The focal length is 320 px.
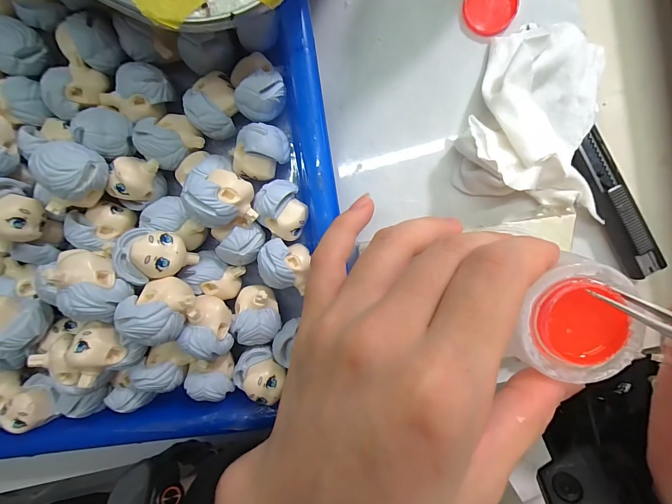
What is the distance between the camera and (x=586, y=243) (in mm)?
161

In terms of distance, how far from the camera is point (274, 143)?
139 mm

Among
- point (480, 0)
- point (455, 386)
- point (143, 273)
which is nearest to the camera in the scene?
point (455, 386)

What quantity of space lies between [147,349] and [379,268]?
11.3 cm

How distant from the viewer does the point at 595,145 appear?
150mm

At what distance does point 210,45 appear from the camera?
0.451ft

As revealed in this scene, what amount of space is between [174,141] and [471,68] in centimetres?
14.9

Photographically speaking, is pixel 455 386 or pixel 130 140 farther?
pixel 130 140

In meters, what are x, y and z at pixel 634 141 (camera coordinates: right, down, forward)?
(0.153, -0.057, 0.157)

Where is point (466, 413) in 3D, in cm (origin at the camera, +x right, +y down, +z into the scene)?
(2.9, 3.6, 6.9)

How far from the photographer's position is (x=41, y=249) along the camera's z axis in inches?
5.94

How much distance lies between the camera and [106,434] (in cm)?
15.8

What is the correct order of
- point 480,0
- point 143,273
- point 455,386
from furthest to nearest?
point 480,0 → point 143,273 → point 455,386

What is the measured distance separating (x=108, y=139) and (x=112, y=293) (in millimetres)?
68

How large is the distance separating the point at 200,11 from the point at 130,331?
11.4 cm

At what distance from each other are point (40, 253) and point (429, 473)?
0.185 m

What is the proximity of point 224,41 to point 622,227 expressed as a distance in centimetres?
20.6

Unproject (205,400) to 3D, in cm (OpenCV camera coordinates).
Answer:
(-6.2, 7.1, 15.4)

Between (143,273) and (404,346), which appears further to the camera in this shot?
(143,273)

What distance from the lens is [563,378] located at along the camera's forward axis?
101 mm

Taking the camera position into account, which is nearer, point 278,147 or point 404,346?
point 404,346

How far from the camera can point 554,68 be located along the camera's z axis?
143 millimetres

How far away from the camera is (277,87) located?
13.9 cm
